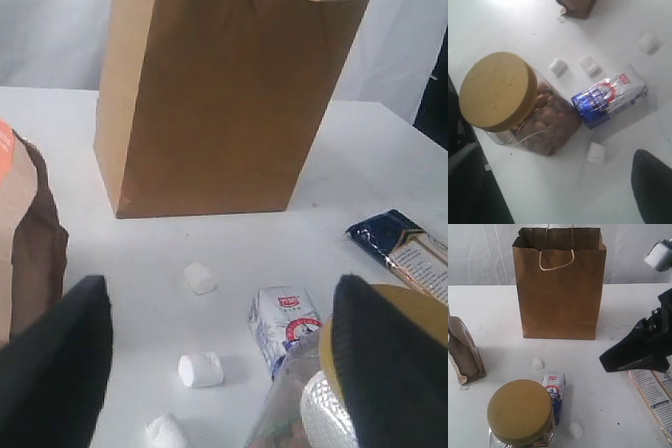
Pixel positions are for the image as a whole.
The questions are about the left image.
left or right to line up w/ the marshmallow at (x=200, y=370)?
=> left
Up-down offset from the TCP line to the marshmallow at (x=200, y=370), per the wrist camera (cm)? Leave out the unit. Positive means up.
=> -20.2
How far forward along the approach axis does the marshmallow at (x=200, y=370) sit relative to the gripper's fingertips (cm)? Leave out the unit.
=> 21.1
